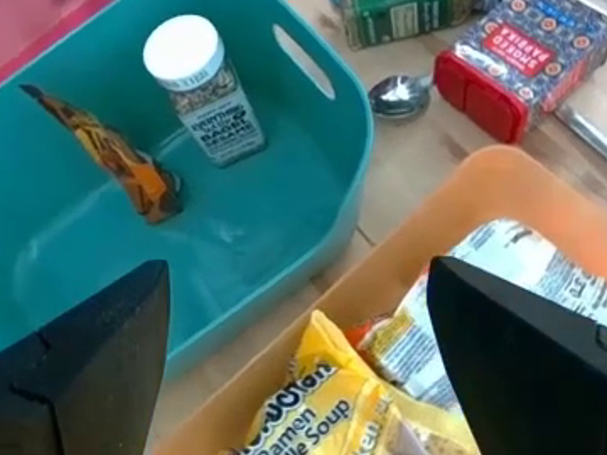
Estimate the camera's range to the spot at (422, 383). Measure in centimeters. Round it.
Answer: 28
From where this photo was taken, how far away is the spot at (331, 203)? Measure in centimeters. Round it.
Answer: 36
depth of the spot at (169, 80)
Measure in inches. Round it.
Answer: 11
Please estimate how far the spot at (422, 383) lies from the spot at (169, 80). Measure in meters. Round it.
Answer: 0.21
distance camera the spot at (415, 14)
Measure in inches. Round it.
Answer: 15
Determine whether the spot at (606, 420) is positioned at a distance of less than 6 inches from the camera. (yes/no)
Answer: Yes
